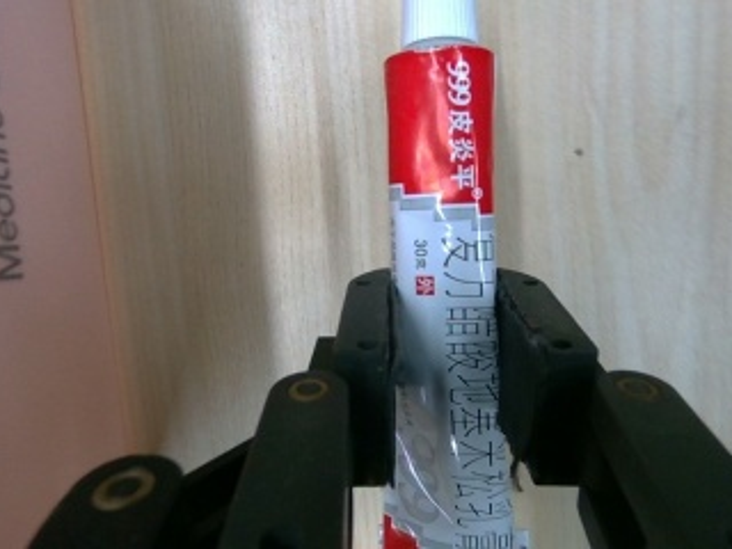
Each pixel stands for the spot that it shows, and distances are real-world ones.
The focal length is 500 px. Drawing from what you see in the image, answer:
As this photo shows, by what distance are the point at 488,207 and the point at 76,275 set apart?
0.10m

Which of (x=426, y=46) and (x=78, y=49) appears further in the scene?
(x=78, y=49)

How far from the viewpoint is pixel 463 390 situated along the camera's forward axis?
3.12 inches

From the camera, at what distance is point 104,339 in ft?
0.42

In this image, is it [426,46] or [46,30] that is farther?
[46,30]

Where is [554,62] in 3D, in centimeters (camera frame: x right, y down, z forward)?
(4.7, -5.3, 12.1)

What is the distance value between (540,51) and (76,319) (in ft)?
0.42

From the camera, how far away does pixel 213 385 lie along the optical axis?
0.14m

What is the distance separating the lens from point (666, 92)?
118 mm

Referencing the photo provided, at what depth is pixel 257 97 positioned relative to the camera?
12.9cm

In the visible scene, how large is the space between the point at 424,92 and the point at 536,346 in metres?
0.04

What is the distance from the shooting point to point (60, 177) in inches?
4.58

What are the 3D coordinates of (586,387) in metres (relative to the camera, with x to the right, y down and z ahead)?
(0.029, 0.015, 0.064)

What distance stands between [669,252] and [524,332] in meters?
0.08

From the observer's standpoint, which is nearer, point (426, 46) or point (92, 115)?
point (426, 46)

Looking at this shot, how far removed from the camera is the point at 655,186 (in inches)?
4.73

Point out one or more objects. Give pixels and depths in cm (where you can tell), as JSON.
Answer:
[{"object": "tube", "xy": [442, 229], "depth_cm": 7.6}, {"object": "white cap", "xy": [440, 21]}]

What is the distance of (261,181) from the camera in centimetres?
13.0
